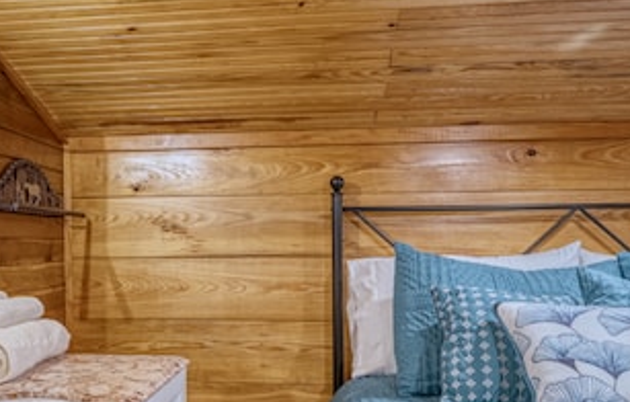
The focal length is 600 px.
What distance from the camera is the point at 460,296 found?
5.37 feet

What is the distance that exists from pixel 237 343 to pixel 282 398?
261 mm

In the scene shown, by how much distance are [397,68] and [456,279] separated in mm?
707

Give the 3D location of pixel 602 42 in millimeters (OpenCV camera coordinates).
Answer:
(862, -482, 1952)

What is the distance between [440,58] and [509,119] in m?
0.42

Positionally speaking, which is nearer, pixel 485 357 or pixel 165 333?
pixel 485 357

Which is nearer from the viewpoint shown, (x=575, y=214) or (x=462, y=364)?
(x=462, y=364)

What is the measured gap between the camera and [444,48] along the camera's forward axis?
193cm

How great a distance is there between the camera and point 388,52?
1925 mm

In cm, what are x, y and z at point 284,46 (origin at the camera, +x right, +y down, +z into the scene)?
(-11, -48, 189)

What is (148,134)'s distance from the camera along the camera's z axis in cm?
222

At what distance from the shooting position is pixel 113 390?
1.23 meters

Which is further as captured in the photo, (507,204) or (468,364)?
(507,204)

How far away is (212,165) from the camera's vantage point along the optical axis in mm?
2226

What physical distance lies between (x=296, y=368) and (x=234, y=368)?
0.23 metres

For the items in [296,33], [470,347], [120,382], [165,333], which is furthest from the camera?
[165,333]

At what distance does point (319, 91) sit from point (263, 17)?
38 cm

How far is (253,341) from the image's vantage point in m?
2.19

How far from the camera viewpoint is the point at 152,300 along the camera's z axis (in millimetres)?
2200

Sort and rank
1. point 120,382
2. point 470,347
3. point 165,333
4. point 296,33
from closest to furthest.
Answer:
point 120,382 → point 470,347 → point 296,33 → point 165,333

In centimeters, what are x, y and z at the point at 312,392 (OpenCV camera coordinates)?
(-2, 71, 218)

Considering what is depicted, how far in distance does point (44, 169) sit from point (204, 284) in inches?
28.5

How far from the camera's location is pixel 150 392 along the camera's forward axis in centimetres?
127
